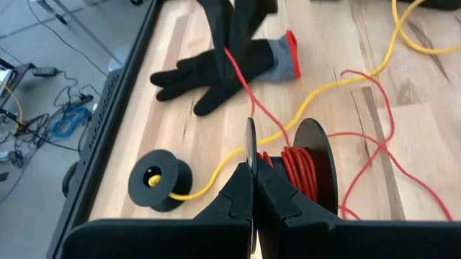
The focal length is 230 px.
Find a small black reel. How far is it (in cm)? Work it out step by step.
Pixel: (159, 164)
Endpoints: (143, 206), (176, 159)
Span in pixels = sqrt((176 - 143)^2 + (206 - 159)^2) = 57 px
Real span: about 6.1 cm
Distance from the camera = focal length * real span / span in pixels = 230 * 6.1 / 57 = 24.6 cm
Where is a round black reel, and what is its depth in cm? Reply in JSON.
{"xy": [311, 139], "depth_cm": 13.2}
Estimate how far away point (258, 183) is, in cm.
8.2
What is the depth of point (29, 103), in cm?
205.6
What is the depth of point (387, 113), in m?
0.24
